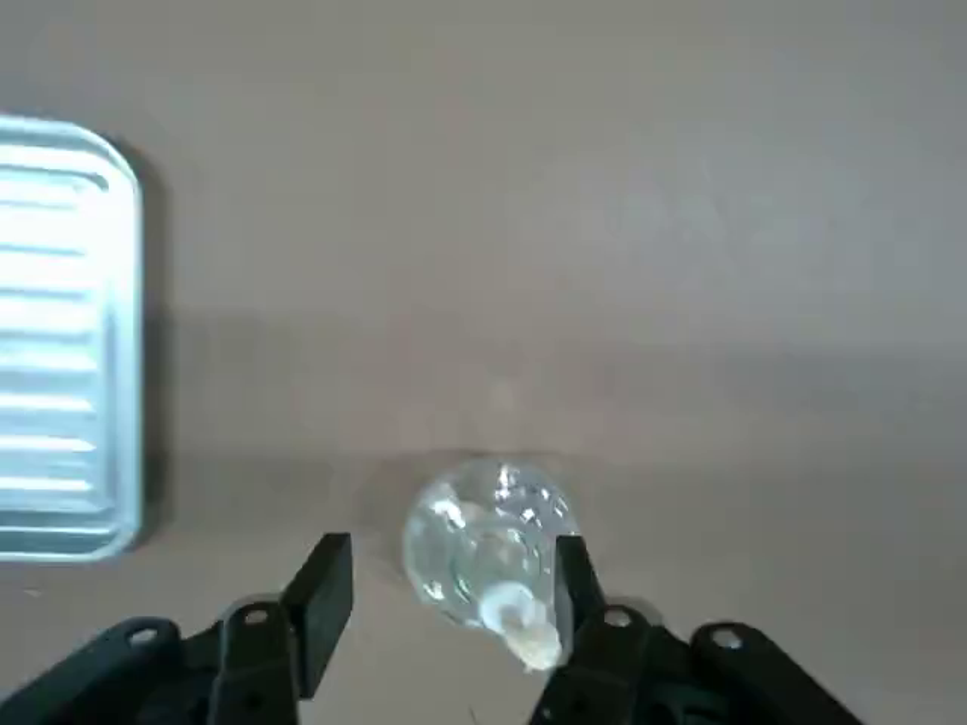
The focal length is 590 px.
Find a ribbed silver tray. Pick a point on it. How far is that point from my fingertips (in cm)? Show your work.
Where the fingertips would meet: pixel (455, 560), depth ≈ 15.6 cm
Ribbed silver tray: pixel (68, 188), depth ≈ 26.1 cm
Forward = object depth - fingertip depth = 26.1 - 15.6 = 10.5 cm
Right of the fingertips ≈ -18.0 cm
Down from the fingertips ≈ -13.3 cm
Total distance = √(forward² + right² + down²) = √(10.5² + (-18.0)² + (-13.3)²) = 24.7 cm
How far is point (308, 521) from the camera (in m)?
0.297
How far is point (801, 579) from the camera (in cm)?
32.5
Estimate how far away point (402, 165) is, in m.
0.275
